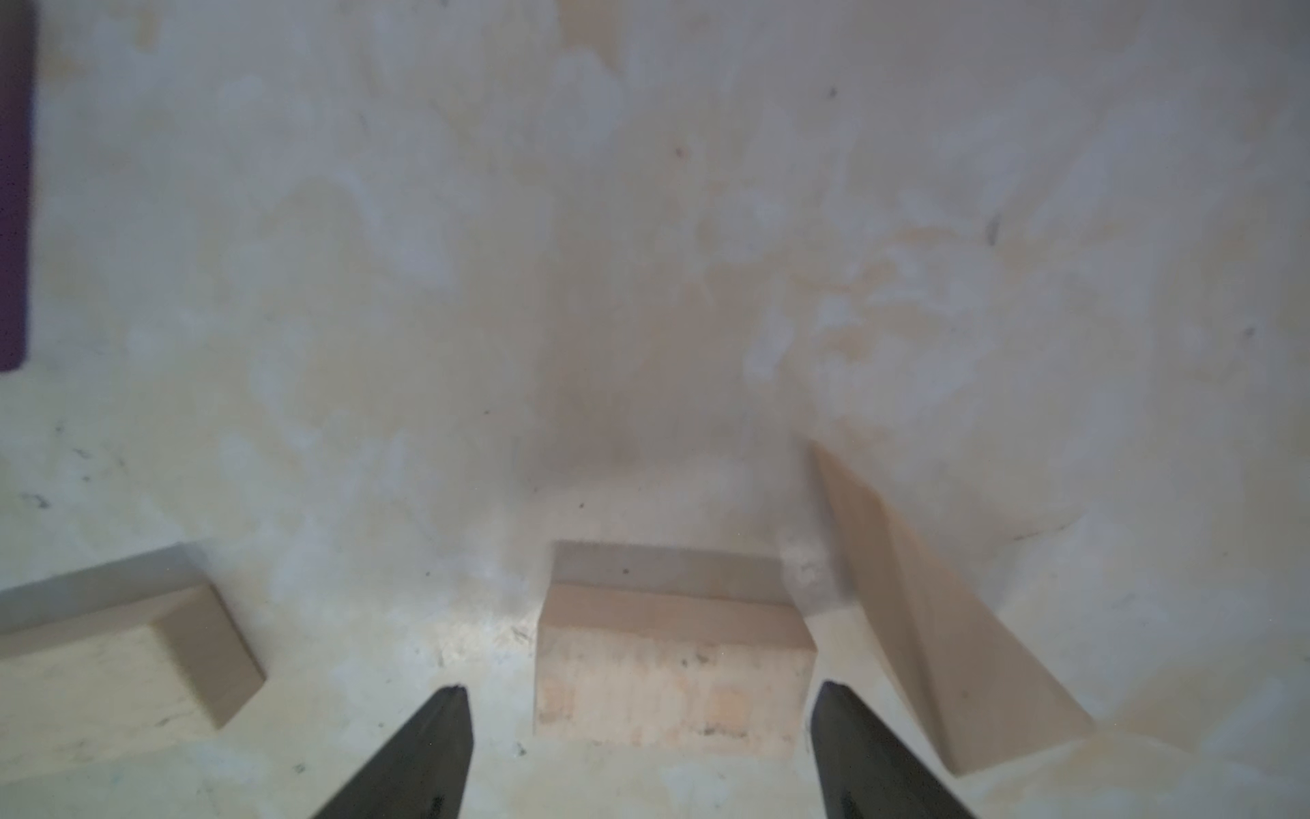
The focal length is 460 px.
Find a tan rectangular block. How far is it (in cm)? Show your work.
Position in the image: (657, 669)
Edges: (536, 658), (808, 684)
Span in pixels = sqrt((808 - 536)**2 + (684 - 658)**2) = 273 px
Real span ~ 5.8 cm
Distance from the camera = focal length * real span / span in pixels = 460 * 5.8 / 273 = 9.8 cm
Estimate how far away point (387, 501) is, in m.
0.103
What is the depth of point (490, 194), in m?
0.086
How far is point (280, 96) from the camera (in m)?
0.082
